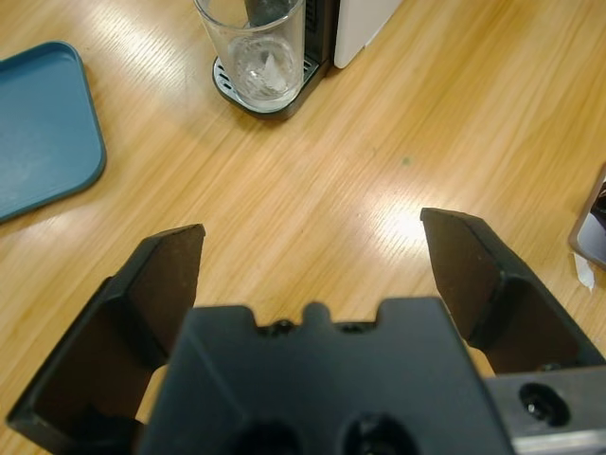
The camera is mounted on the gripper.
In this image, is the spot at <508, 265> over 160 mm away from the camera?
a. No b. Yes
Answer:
a
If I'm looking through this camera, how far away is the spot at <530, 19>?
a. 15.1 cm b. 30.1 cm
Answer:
b
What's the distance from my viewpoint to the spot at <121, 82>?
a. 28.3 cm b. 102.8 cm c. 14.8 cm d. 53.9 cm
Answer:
a
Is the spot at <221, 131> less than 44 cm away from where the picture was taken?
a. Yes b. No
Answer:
a
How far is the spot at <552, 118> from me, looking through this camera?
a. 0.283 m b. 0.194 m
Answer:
a
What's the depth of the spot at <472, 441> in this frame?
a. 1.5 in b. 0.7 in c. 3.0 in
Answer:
a
